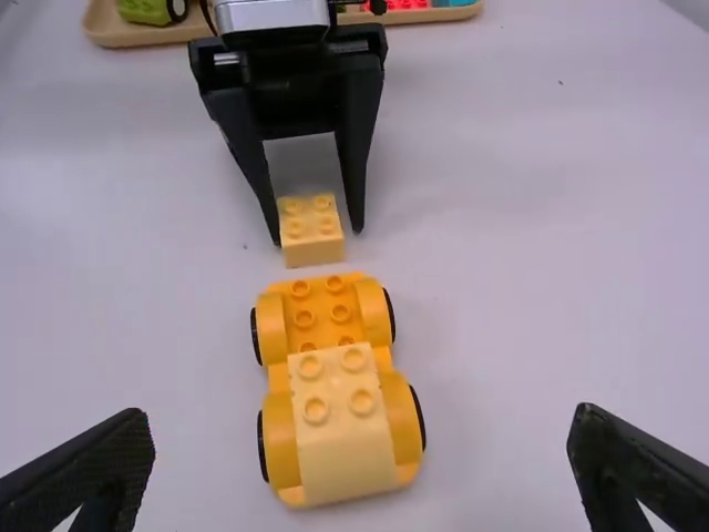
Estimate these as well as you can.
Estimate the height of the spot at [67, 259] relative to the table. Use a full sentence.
The spot at [67, 259] is 0.0 cm above the table.
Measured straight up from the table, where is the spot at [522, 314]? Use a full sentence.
Relative to the table, the height of the spot at [522, 314] is 0.0 cm.
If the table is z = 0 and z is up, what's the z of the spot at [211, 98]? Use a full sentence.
Relative to the table, the height of the spot at [211, 98] is 7.2 cm.
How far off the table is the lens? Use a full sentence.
The camera is 18.6 cm above the table.
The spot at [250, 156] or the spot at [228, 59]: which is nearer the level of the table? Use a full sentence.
Of the spot at [250, 156] and the spot at [228, 59], the spot at [250, 156] is lower.
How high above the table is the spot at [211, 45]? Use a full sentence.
Measured up from the table, the spot at [211, 45] is at 8.5 cm.
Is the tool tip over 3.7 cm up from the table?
Yes.
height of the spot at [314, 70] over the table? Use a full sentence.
Relative to the table, the height of the spot at [314, 70] is 7.6 cm.
